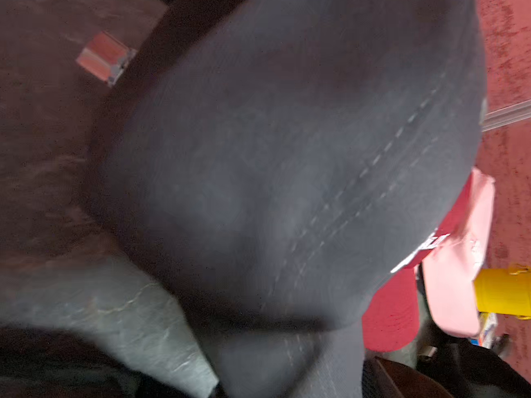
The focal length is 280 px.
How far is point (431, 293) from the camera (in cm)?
39.5
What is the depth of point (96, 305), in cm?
12.6
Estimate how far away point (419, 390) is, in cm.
25.5
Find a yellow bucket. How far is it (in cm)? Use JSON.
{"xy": [510, 287], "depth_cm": 56.0}
